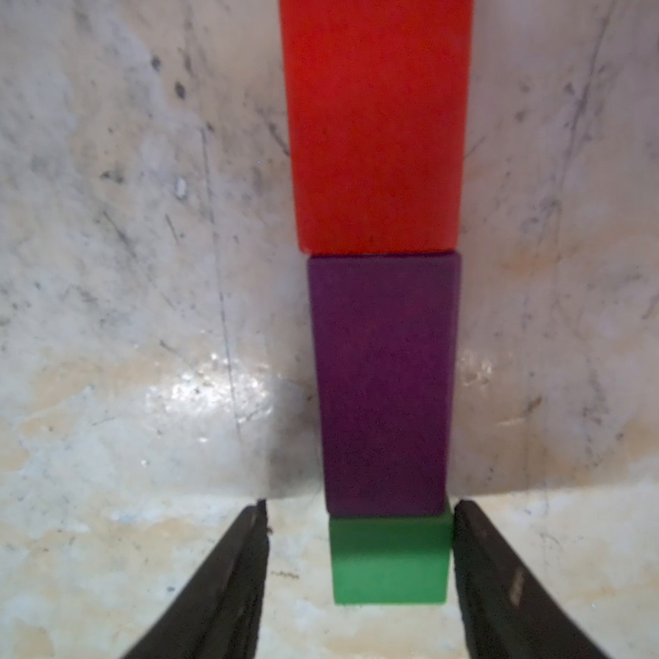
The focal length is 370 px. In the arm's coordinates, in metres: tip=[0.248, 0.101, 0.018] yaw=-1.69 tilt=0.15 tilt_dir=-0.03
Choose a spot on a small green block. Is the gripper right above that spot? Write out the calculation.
Small green block: at (389, 560)
Where the gripper would land: (355, 536)
Error right in the image ≈ 0.009 m
Error up in the image ≈ -0.005 m
Image right, in the arm's axes = (cos(yaw), sin(yaw)) = (cos(-1.69), sin(-1.69)) = (-0.119, -0.993)
Image up, in the arm's axes = (-sin(yaw), cos(yaw)) = (0.993, -0.119)
Move = error right × image right + error up × image up = 0.009 × (-0.119, -0.993) + (-0.005) × (0.993, -0.119) = (-0.006, -0.008) m
New position = tip + move = (0.248, 0.101) + (-0.006, -0.008) = (0.242, 0.093) m
Distance to move = √((-0.006)² + (-0.008)²) = 0.010 m
Lined up (within 0.02 m)? 0.010 < 0.02, so yes
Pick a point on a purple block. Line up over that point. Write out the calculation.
Purple block: at (385, 381)
Where the gripper would land: (355, 536)
Error right in the image ≈ 0.006 m
Error up in the image ≈ 0.043 m
Image right, in the arm's axes = (cos(yaw), sin(yaw)) = (cos(-1.69), sin(-1.69)) = (-0.119, -0.993)
Image up, in the arm's axes = (-sin(yaw), cos(yaw)) = (0.993, -0.119)
Move = error right × image right + error up × image up = 0.006 × (-0.119, -0.993) + 0.043 × (0.993, -0.119) = (0.042, -0.011) m
New position = tip + move = (0.248, 0.101) + (0.042, -0.011) = (0.290, 0.090) m
Distance to move = √(0.042² + (-0.011)²) = 0.043 m
Already lined up (within 0.02 m)? 0.043 ≥ 0.02, so no
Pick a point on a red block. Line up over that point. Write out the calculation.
Red block: at (376, 126)
Where the gripper would land: (355, 536)
Error right in the image ≈ 0.003 m
Error up in the image ≈ 0.088 m
Image right, in the arm's axes = (cos(yaw), sin(yaw)) = (cos(-1.69), sin(-1.69)) = (-0.119, -0.993)
Image up, in the arm's axes = (-sin(yaw), cos(yaw)) = (0.993, -0.119)
Move = error right × image right + error up × image up = 0.003 × (-0.119, -0.993) + 0.088 × (0.993, -0.119) = (0.087, -0.013) m
New position = tip + move = (0.248, 0.101) + (0.087, -0.013) = (0.335, 0.088) m
Distance to move = √(0.087² + (-0.013)²) = 0.088 m
Already lined up (within 0.02 m)? 0.088 ≥ 0.02, so no
